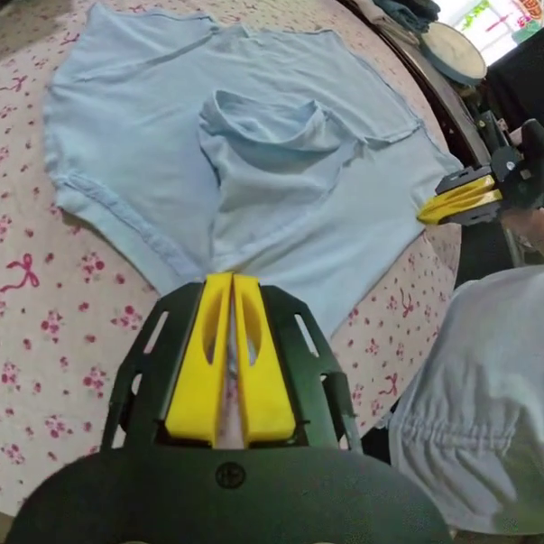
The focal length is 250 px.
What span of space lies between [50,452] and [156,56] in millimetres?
349

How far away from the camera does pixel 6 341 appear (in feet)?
0.315

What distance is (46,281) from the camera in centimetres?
11.7

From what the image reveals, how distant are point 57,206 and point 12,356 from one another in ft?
0.333

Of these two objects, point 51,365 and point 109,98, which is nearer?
point 51,365

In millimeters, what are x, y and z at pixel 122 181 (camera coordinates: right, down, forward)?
(-100, -63, 147)

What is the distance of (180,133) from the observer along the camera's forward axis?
6.92 inches

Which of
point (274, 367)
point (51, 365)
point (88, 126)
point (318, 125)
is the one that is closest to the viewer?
point (274, 367)

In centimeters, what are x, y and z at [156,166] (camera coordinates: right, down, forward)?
(-8.1, -7.7, 16.1)

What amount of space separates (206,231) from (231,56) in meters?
0.224

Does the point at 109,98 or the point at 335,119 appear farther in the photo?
the point at 335,119

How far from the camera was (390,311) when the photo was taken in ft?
0.807

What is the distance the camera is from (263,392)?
6.9 centimetres

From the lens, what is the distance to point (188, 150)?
0.576ft

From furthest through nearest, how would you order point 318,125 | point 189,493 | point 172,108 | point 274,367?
point 318,125 > point 172,108 > point 274,367 > point 189,493

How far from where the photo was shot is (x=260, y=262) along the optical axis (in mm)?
185

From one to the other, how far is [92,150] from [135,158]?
0.034 m

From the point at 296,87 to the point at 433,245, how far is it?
0.867ft

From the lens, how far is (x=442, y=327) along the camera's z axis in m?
0.299

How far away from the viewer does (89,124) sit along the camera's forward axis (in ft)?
0.472

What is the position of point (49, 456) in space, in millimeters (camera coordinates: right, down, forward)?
(-137, 120, 92)

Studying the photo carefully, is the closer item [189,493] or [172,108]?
[189,493]

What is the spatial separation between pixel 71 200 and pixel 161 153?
7.4cm
